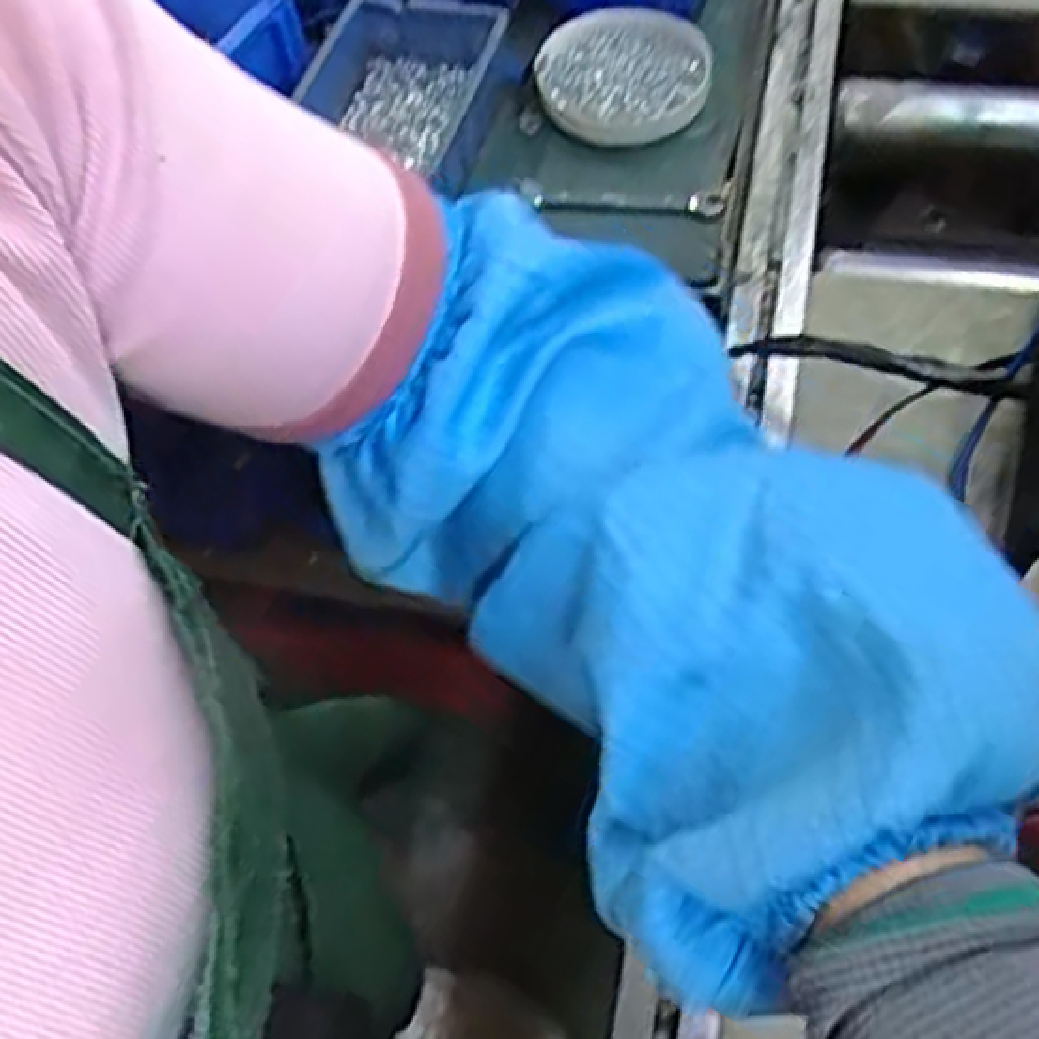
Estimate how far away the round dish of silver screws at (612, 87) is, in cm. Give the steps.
Edges: (533, 78), (713, 78)
Real span ≈ 10.9 cm
Span in pixels = 713 − 533 = 180 px
Focal length ≈ 1230 px
Depth = focal length × real span / span in pixels = 1230 × 10.9 / 180 = 74.5 cm
